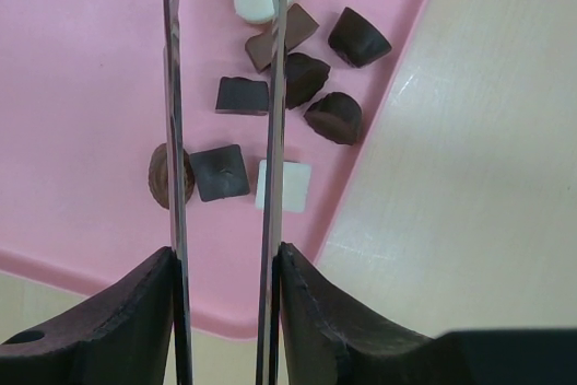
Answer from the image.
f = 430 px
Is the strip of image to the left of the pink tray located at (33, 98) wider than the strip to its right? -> No
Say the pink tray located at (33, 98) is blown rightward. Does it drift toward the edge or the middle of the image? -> The middle
